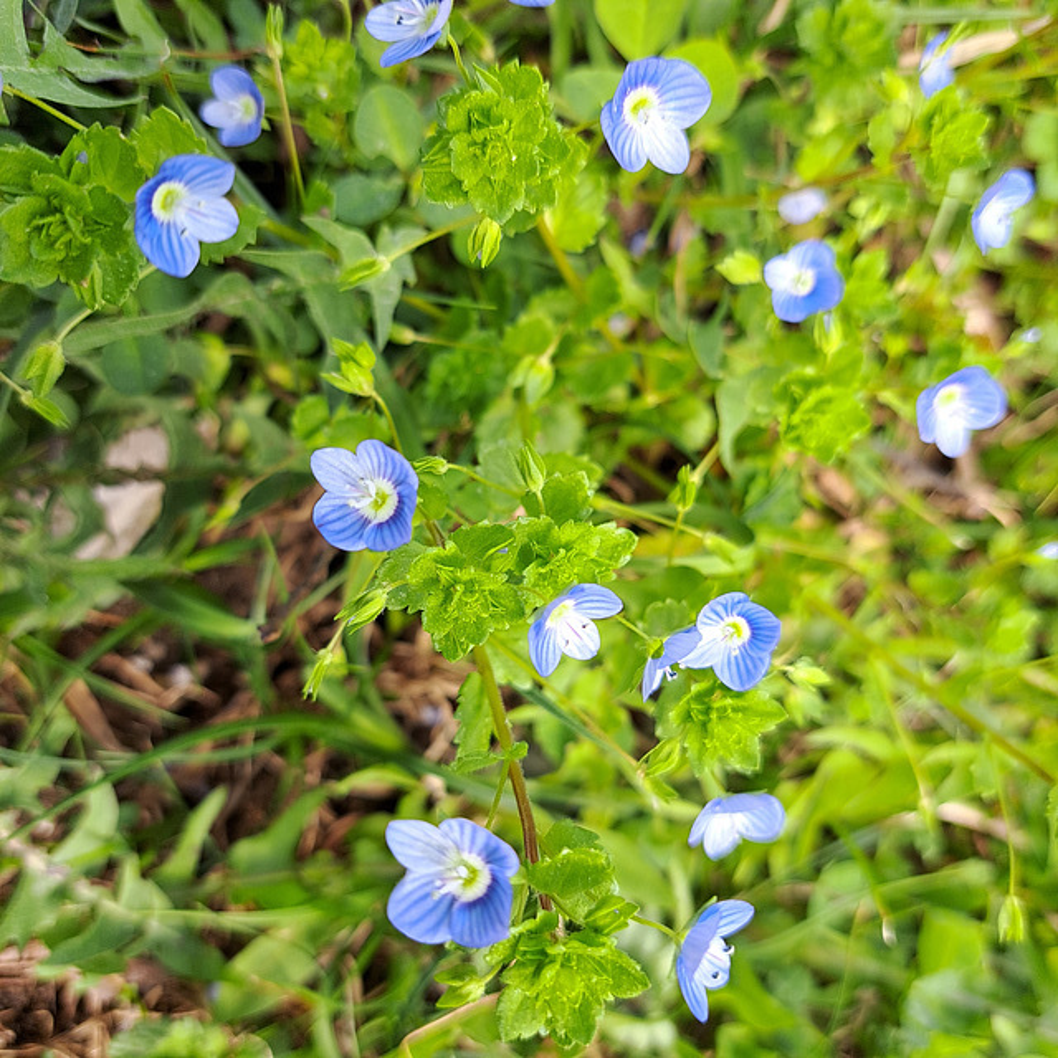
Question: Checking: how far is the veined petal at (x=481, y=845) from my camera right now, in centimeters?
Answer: 11.0

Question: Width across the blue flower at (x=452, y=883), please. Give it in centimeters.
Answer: 1.1

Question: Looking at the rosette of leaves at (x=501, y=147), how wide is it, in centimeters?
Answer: 1.2

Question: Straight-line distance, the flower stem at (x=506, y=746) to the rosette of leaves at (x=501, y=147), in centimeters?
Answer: 4.8

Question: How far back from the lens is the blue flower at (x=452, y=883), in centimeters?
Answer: 11.5

